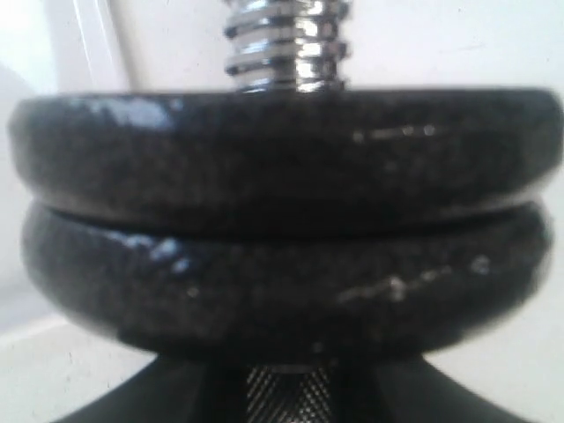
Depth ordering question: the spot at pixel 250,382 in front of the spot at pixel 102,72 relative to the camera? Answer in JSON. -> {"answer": true}
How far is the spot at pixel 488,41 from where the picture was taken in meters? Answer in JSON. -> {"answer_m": 0.192}
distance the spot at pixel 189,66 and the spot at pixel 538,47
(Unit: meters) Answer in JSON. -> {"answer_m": 0.158}
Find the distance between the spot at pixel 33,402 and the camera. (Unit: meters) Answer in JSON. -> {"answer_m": 0.195}
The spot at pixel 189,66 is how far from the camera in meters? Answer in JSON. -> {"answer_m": 0.216}
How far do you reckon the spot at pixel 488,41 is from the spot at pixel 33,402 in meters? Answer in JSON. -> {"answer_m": 0.257}
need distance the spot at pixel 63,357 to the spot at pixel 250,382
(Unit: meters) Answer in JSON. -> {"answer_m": 0.149}
